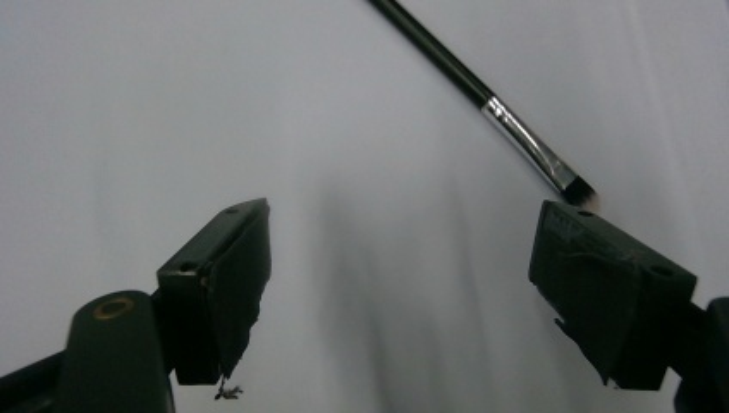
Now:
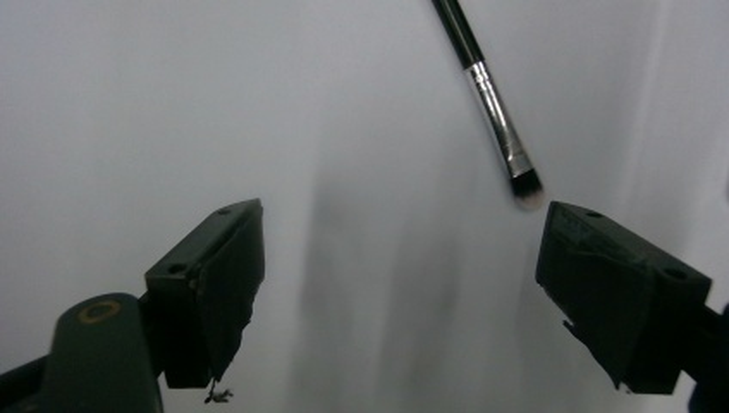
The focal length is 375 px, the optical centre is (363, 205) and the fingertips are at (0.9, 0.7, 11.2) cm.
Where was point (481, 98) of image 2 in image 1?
[505, 128]
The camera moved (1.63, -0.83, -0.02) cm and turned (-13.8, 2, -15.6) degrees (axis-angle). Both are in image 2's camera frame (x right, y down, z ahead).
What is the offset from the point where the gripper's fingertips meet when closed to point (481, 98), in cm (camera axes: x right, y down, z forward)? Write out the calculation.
Same point in image 1: (505, 128)
Lens distortion: small
With the camera's turn undone = (505, 128) rotated by (13.8, -2, 15.6) degrees = (528, 73)
Disparity in x = 528 - 481 = 47 px
Pixels from centre = 528 - 363 = 165 px
Depth = (focal length × move right - pixels from centre × move ahead) / disparity = (375 × 1.63 - 165 × (-0.02)) / 47 = (611.25 - (-3.3)) / 47 = 614.55 / 47 = 13.1 cm
Right of the camera = (x - centre x) × depth / focal length = (481 - 363) × 13.1 / 375 = 4.1 cm
Down from the camera = (y - centre y) × depth / focal length = (98 - 205) × 13.1 / 375 = -3.7 cm
From the fingertips = (right, down, depth) - fingertips = (4.1, -3.7, 13.1) - (0.9, 0.7, 11.2) = (3.2, -4.4, 1.9) cm
Between the fingers? no
